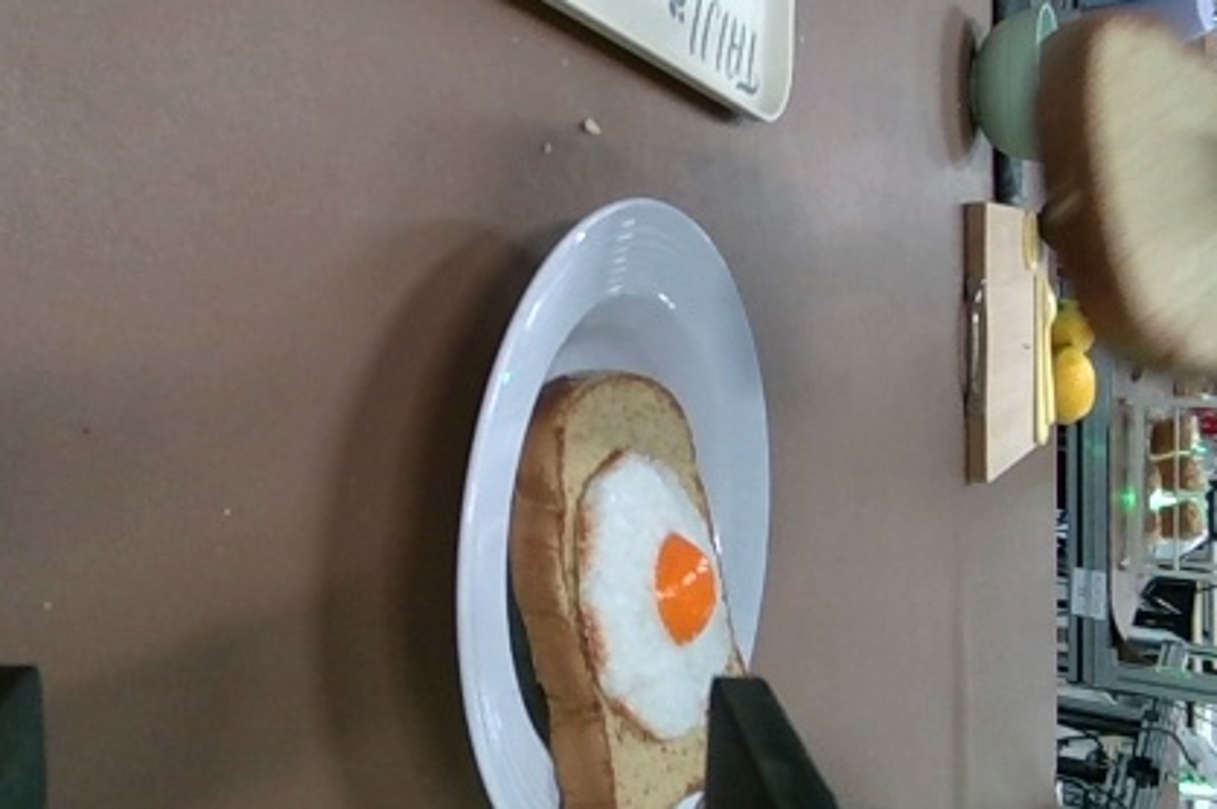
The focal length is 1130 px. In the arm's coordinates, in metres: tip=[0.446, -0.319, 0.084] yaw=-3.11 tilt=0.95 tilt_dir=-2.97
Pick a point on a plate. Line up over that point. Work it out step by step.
Plate: at (636, 292)
Where the gripper would land: (17, 647)
Offset right in the image ≈ 0.216 m
Offset up in the image ≈ 0.074 m
Image right, in the arm's axes = (cos(yaw), sin(yaw)) = (cos(-3.11), sin(-3.11)) = (-1.000, -0.032)
Image up, in the arm's axes = (-sin(yaw), cos(yaw)) = (0.032, -1.000)
Move = offset right × image right + offset up × image up = 0.216 × (-1.000, -0.032) + 0.074 × (0.032, -1.000) = (-0.214, -0.081) m
Target = tip + move = (0.446, -0.319) + (-0.214, -0.081) = (0.232, -0.400) m
Distance to move = √((-0.214)² + (-0.081)²) = 0.229 m
Lined up before moving (within 0.02 m)? 0.229 ≥ 0.02, so no
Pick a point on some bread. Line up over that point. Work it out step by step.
Bread: at (1168, 263)
Where the gripper would land: (17, 647)
Offset right in the image ≈ 0.278 m
Offset up in the image ≈ 0.078 m
Image right, in the arm's axes = (cos(yaw), sin(yaw)) = (cos(-3.11), sin(-3.11)) = (-1.000, -0.032)
Image up, in the arm's axes = (-sin(yaw), cos(yaw)) = (0.032, -1.000)
Move = offset right × image right + offset up × image up = 0.278 × (-1.000, -0.032) + 0.078 × (0.032, -1.000) = (-0.276, -0.087) m
Target = tip + move = (0.446, -0.319) + (-0.276, -0.087) = (0.170, -0.406) m
Distance to move = √((-0.276)² + (-0.087)²) = 0.289 m
Lined up before moving (within 0.02 m)? 0.289 ≥ 0.02, so no
